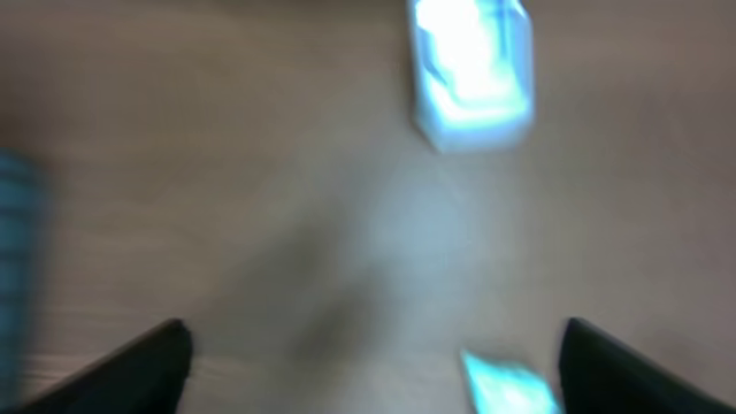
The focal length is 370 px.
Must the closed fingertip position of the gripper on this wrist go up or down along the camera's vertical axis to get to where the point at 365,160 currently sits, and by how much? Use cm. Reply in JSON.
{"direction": "up", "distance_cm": 8.3}

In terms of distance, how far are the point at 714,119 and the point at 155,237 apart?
60.1 centimetres

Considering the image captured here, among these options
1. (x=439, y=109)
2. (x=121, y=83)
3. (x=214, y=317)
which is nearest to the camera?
(x=439, y=109)

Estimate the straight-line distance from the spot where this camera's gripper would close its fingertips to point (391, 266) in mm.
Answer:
282

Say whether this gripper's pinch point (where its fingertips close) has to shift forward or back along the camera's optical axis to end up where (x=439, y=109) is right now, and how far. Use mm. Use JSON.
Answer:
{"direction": "forward", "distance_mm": 241}

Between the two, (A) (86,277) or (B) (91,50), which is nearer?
(A) (86,277)

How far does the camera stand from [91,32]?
15.56 inches

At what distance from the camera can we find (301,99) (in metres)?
0.392

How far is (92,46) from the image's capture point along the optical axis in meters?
0.394

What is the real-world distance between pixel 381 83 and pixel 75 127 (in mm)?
321

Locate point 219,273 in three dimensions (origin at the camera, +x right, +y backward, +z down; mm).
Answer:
(-150, -371, 64)

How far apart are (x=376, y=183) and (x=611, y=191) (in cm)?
24.6

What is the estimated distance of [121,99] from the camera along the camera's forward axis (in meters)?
0.388

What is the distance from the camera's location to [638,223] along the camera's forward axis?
0.385m

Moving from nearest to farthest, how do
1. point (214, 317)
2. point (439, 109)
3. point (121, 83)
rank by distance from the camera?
point (439, 109), point (214, 317), point (121, 83)

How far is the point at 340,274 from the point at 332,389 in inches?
4.37

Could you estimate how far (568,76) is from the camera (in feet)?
1.316

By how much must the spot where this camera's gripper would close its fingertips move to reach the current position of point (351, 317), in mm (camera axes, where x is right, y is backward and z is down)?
(-17, -274, 74)

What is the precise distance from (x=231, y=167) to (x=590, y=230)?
37.5 cm

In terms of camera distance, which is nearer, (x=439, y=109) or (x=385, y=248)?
(x=439, y=109)

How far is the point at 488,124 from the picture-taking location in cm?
37.9

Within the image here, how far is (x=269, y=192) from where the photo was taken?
38.0 centimetres

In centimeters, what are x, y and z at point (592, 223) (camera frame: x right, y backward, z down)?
(23.1, -38.4, 1.6)

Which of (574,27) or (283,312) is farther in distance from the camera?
(574,27)

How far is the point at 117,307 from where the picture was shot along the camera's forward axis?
364mm

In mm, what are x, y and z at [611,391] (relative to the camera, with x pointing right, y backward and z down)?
(44, -67, 33)

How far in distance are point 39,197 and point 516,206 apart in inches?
19.15
